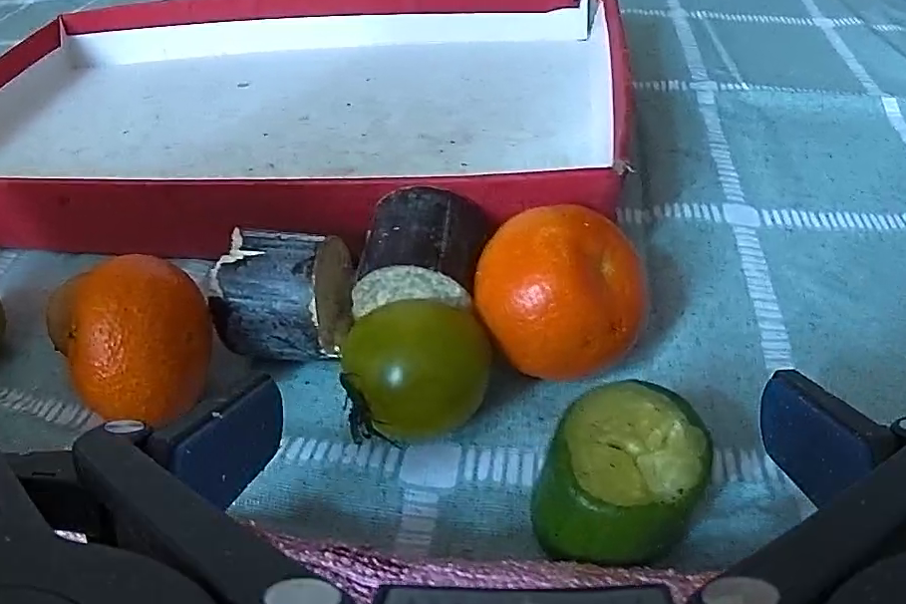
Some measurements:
**Question:** Is the 0.57 in opening of the gripper wide enough for the green tomato near x=417, y=362? Return a boolean.
**Answer:** False

**Question:** Toward the green tomato near x=417, y=362, does the red box near x=311, y=101 need to move up or down in the image?
**Answer:** Down.

**Question:** So in this shot, is the green tomato near x=417, y=362 right or left of the cloth near x=876, y=186?
**Answer:** Left.

**Question:** Image question: is the green tomato near x=417, y=362 up or down from the cloth near x=876, y=186?
**Answer:** Down.

